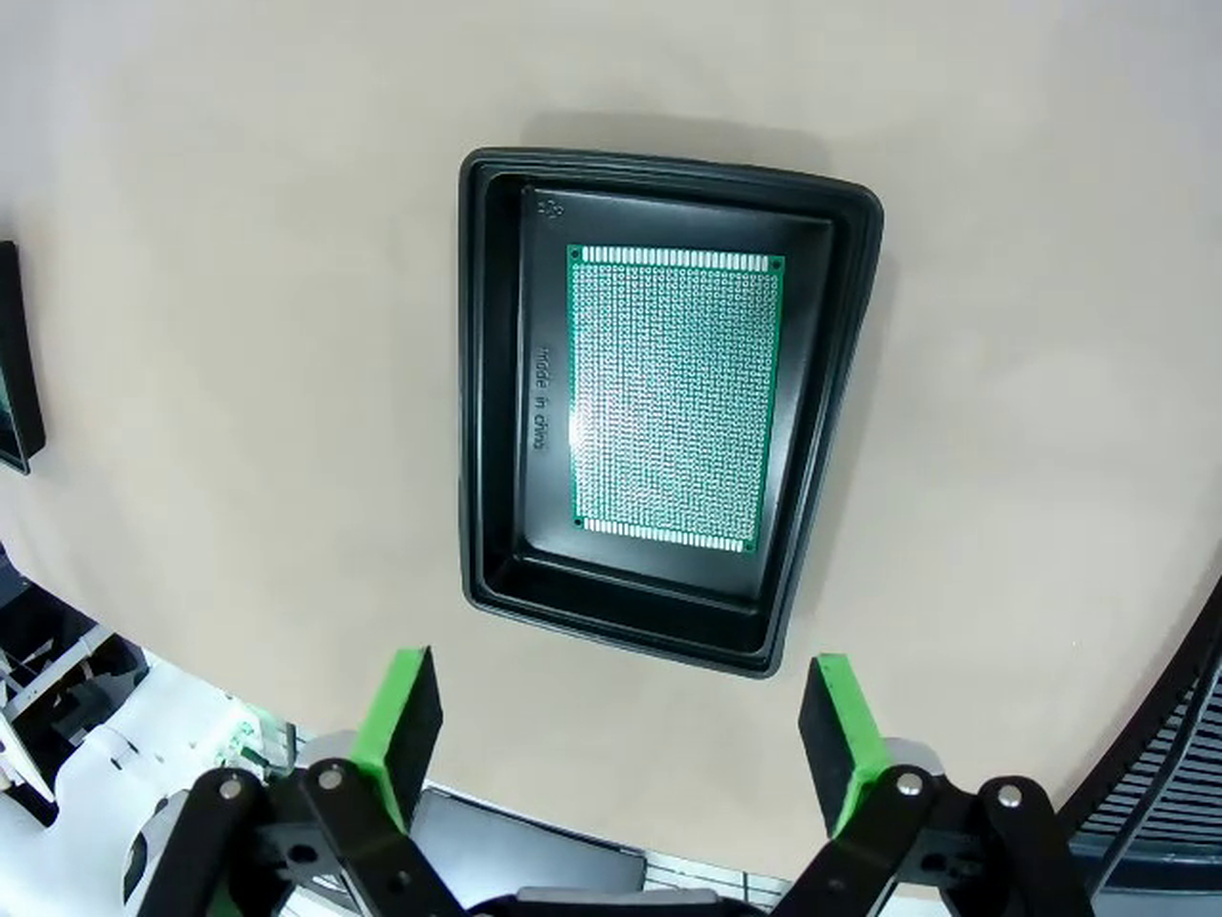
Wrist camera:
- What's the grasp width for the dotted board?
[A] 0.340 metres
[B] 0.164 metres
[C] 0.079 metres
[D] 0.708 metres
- C
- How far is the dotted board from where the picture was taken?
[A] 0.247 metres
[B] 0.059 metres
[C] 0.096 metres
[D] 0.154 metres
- A
